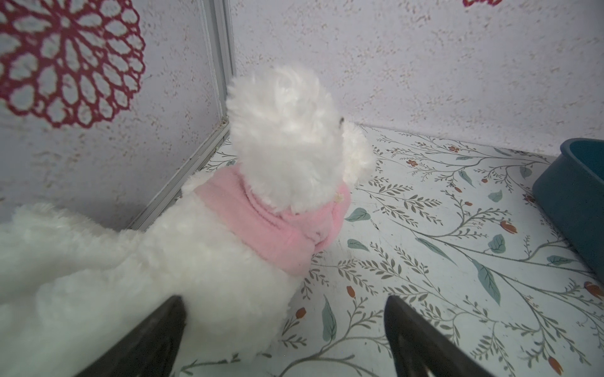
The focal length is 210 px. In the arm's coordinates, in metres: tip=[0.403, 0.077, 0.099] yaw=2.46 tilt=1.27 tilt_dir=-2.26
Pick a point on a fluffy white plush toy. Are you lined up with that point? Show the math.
Fluffy white plush toy: at (192, 252)
Where the gripper would land if lowered straight down: (287, 351)
Error right in the image ≈ -0.044 m
Error up in the image ≈ 0.017 m
Image right, in the arm's axes = (cos(yaw), sin(yaw)) = (cos(2.46), sin(2.46)) = (-0.777, 0.630)
Image up, in the arm's axes = (-sin(yaw), cos(yaw)) = (-0.630, -0.777)
Move = error right × image right + error up × image up = -0.044 × (-0.777, 0.630) + 0.017 × (-0.630, -0.777) = (0.023, -0.041) m
Goal = tip + move = (0.403, 0.077) + (0.023, -0.041) = (0.426, 0.036) m
Distance to move = √(0.023² + (-0.041)²) = 0.047 m
Lined up (within 0.02 m)? 0.047 ≥ 0.02, so no
